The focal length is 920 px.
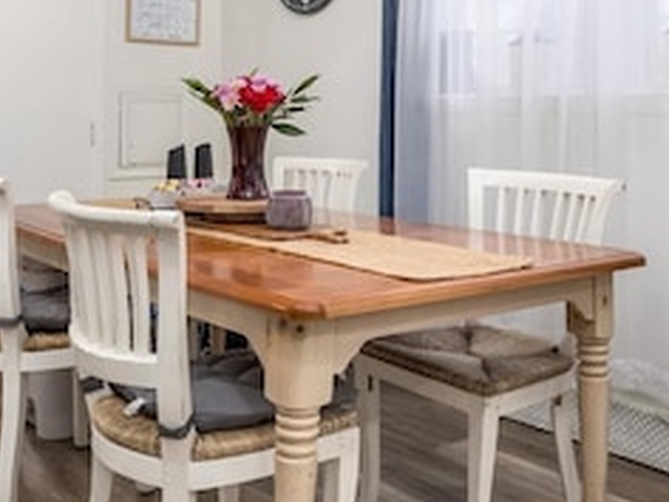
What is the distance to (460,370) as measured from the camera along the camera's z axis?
218 cm

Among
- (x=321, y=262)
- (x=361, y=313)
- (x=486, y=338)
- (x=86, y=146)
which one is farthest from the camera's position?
(x=86, y=146)

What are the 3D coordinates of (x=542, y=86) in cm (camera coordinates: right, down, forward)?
(76, -60, 326)

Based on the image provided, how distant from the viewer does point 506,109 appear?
3.42 meters

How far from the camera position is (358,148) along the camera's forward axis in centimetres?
421

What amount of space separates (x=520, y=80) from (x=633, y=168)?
1.93 feet

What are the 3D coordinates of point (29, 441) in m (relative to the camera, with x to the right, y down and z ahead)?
(-1.01, 0.62, 3.18)

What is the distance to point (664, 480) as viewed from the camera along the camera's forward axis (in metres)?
2.76

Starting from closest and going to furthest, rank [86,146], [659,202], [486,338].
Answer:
1. [486,338]
2. [659,202]
3. [86,146]

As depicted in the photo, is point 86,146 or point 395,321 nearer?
point 395,321

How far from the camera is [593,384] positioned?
7.01ft

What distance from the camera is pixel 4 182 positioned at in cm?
231

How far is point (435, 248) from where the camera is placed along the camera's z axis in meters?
2.18

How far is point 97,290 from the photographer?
1.79 metres

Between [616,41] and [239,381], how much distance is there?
177cm

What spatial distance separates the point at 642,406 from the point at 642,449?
9.3 inches

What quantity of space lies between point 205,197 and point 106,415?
3.27 feet

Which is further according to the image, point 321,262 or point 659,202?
point 659,202

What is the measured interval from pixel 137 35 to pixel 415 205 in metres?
1.87

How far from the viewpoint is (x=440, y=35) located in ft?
11.9

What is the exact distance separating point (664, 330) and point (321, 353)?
1.74m

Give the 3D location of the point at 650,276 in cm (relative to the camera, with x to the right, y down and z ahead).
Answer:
(105, 8, 303)

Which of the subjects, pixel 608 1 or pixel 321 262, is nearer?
pixel 321 262
